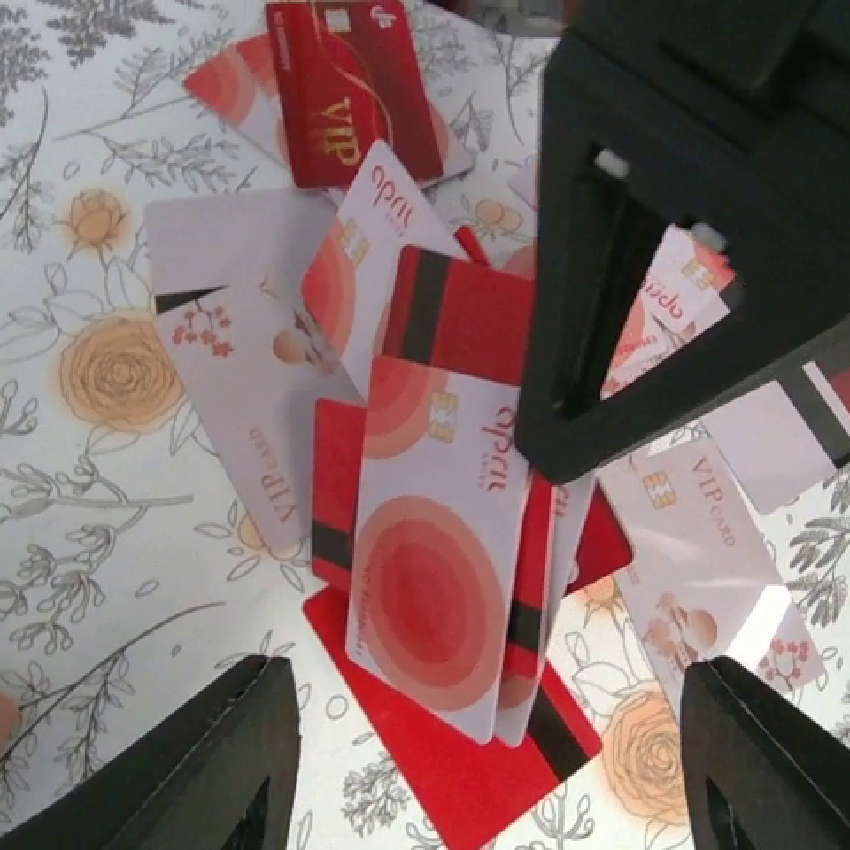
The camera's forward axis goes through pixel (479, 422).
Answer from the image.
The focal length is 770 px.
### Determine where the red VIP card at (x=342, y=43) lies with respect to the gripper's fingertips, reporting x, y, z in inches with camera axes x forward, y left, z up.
(7.8, 2.1, 7.1)

